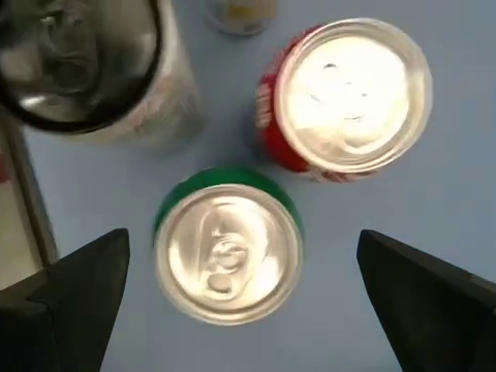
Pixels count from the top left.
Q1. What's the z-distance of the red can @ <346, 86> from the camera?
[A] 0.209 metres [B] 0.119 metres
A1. B

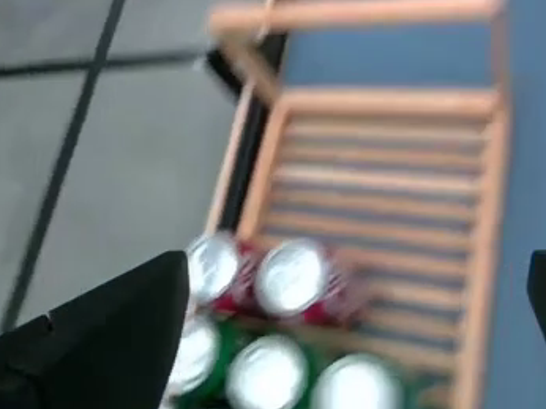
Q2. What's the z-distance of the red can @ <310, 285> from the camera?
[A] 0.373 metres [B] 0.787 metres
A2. A

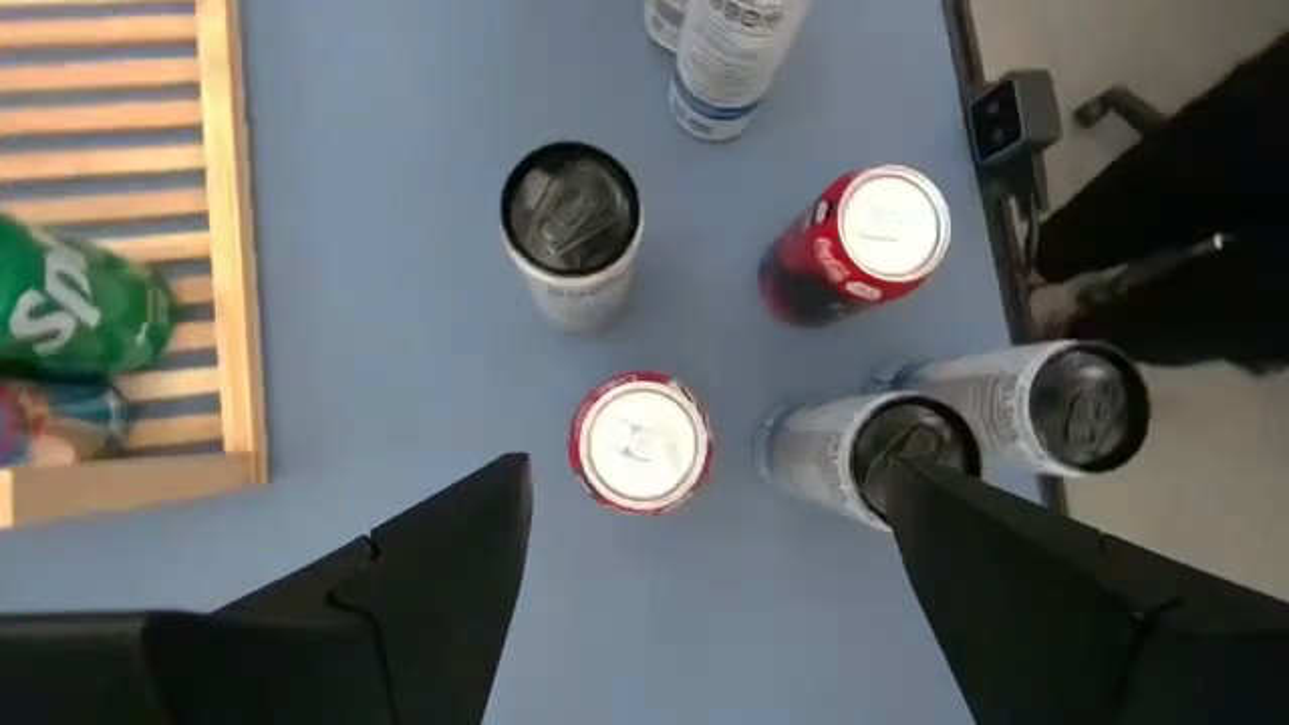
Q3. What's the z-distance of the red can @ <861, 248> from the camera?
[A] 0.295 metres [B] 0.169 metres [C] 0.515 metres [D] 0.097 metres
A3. A

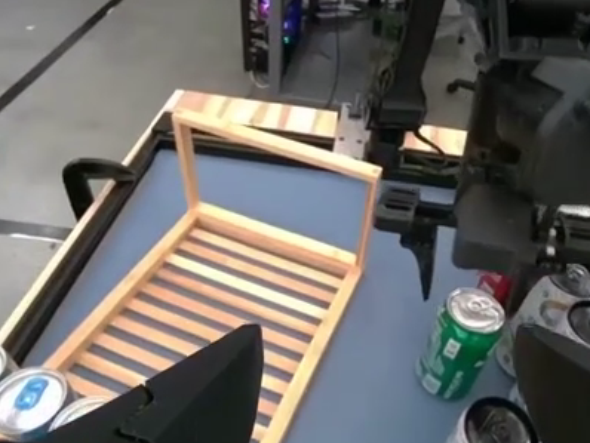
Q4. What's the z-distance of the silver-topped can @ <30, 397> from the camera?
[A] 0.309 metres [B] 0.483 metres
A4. A

